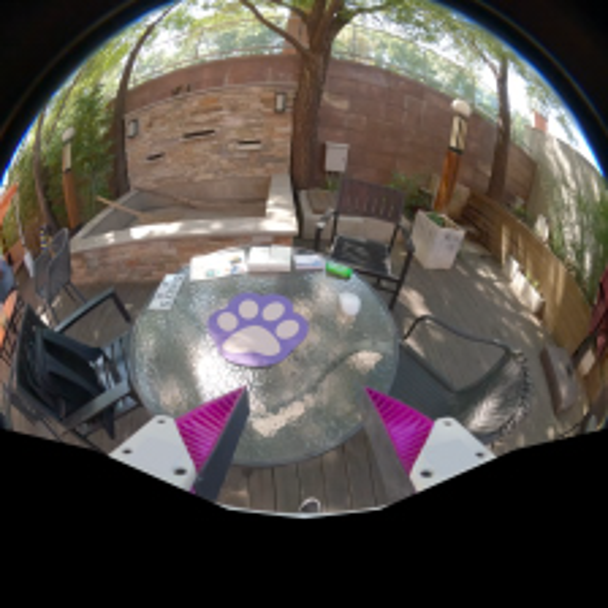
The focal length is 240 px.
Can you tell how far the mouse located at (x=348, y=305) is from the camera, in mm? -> 684 mm
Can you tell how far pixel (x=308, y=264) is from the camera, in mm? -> 844 mm
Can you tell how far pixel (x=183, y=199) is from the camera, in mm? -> 2961 mm
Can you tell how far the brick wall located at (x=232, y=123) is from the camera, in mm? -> 2384 mm
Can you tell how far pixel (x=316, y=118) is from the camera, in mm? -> 2426 mm
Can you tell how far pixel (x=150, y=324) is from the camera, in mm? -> 599 mm
